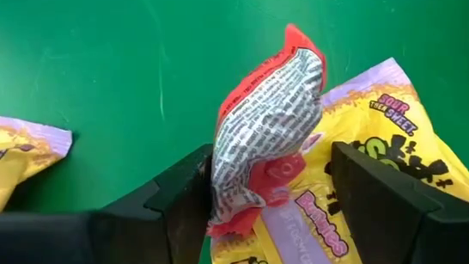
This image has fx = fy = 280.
What distance is the red packet near 222,175 from the robot's fingertips? I need it in centimeters.
Answer: Roughly 3.1 cm.
Compute the lateral displacement of the yellow packet near 437,150 from the center of the fingertips. I need it in centimeters.
Answer: About 5.5 cm to the right.
